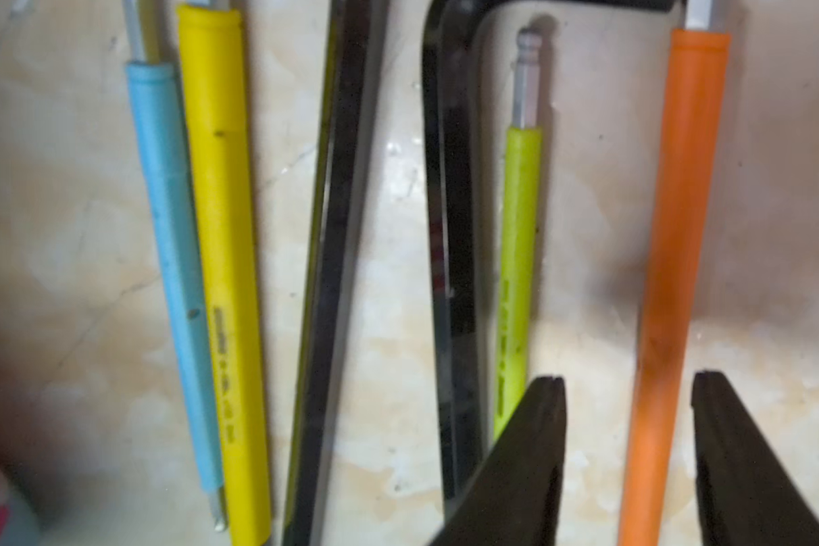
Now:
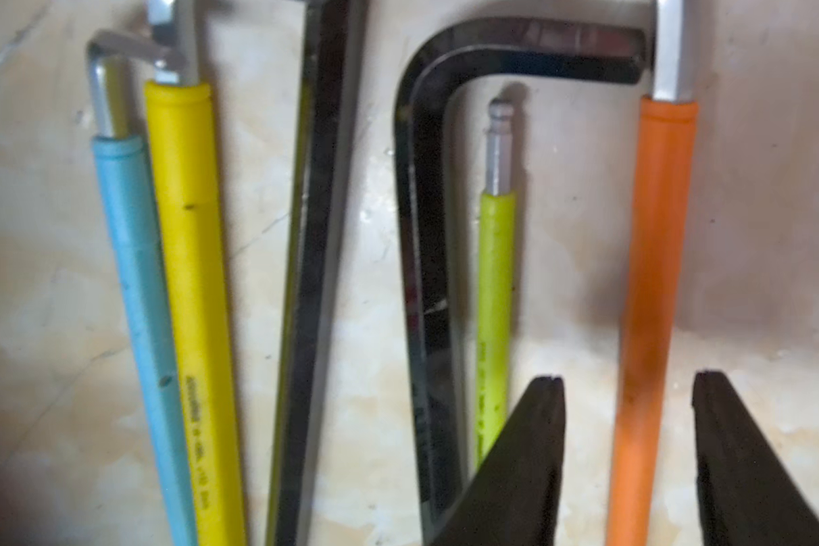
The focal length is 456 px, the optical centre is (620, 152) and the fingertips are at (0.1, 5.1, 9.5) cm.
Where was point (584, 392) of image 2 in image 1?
[603, 342]
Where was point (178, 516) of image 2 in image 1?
[204, 450]
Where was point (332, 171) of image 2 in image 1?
[360, 99]
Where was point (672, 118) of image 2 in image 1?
[703, 47]
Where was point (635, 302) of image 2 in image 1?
[660, 247]
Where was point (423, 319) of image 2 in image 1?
[448, 257]
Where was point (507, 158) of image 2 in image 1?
[534, 93]
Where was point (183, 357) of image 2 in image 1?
[211, 288]
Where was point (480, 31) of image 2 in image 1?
out of view
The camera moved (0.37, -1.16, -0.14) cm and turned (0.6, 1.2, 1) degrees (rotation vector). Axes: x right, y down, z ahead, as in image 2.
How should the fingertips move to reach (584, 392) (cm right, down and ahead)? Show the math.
Same point in image 1: (603, 342)
Lens distortion: small
Without the rotation = (603, 342) rotated by (-0.6, -1.2, -1) degrees = (597, 348)
Disparity in y = 348 - 392 = -44 px
Pixels from centre = 348 - 152 = 196 px
Depth = (focal length * move down - pixels from centre * move ahead) / disparity = (456 * (-1.16) - 196 * (-0.14)) / (-44) = (-528.96 - (-27.44)) / (-44) = -501.52 / (-44) = 11.4 cm
Right of the camera ≈ -0.9 cm
Down from the camera ≈ 5.6 cm
Offset = (right, down, depth) - fingertips = (-0.9, 5.6, 11.4) - (0.1, 5.1, 9.5) = (-1.0, 0.5, 1.9) cm
Would the fingertips close on that exact spot? maybe
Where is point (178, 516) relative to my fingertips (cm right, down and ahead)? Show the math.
Same point in image 1: (204, 450)
Lens distortion: small, but non-square pixels can throw off triangulation
Estimated depth ≈ 11.7 cm
Right of the camera ≈ -11.4 cm
Down from the camera ≈ 8.8 cm
Offset = (right, down, depth) - fingertips = (-11.4, 8.8, 11.7) - (0.1, 5.1, 9.5) = (-11.5, 3.7, 2.2) cm
Would the fingertips close on that exact spot? no
